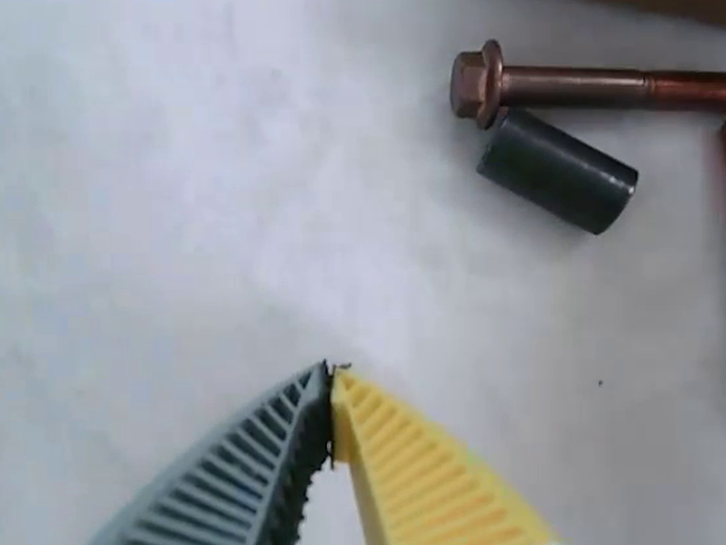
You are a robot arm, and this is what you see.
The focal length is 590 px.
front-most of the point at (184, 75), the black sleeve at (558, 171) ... The black sleeve at (558, 171)
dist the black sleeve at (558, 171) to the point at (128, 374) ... 12 centimeters
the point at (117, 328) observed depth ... 15 centimeters
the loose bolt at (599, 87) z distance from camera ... 15 centimeters
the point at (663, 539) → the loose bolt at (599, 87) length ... 11 centimeters
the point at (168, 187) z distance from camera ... 16 centimeters
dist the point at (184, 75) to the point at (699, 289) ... 15 centimeters
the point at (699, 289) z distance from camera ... 15 centimeters
